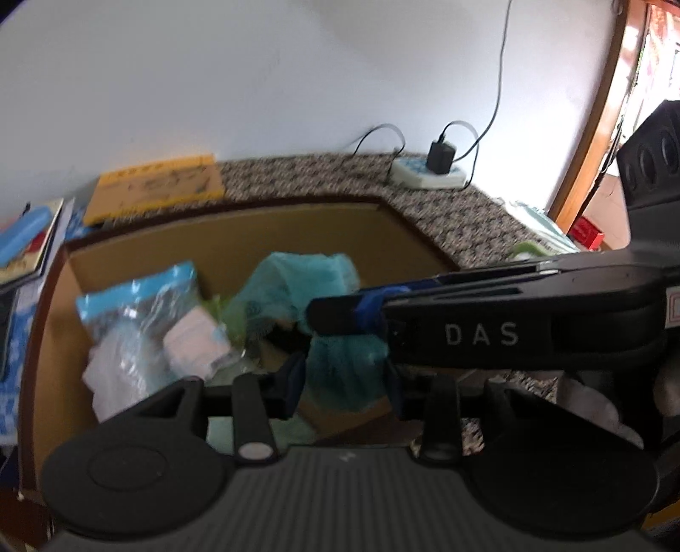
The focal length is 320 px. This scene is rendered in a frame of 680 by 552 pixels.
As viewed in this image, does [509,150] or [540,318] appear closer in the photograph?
[540,318]

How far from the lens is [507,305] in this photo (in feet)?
0.21

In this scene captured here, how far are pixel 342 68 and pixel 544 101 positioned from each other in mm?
823

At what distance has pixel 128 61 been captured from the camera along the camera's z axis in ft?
1.18

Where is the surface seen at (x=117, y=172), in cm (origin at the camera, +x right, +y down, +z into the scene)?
(-47.3, -22.4, 48.0)

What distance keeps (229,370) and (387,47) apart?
72.4 centimetres

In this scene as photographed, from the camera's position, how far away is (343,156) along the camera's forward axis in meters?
0.70

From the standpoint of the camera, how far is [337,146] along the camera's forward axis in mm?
706

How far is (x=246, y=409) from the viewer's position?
0.08 m

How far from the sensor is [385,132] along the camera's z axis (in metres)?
0.73

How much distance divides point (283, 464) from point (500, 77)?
106.1 cm

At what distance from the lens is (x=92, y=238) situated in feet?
0.66

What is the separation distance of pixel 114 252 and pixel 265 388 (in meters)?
0.22

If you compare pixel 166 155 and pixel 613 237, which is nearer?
pixel 166 155

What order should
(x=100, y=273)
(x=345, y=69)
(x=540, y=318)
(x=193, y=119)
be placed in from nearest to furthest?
(x=540, y=318) < (x=100, y=273) < (x=193, y=119) < (x=345, y=69)

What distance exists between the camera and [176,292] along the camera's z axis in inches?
9.01

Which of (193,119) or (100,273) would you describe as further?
(193,119)

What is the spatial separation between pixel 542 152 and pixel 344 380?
1351 mm

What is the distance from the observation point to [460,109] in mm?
777

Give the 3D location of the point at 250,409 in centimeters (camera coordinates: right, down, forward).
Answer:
(-2.7, 3.4, 7.7)

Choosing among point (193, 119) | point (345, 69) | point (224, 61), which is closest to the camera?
point (224, 61)

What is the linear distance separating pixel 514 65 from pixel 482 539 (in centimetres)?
111.4

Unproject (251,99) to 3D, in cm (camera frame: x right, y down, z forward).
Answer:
(-20.2, -37.3, 54.2)
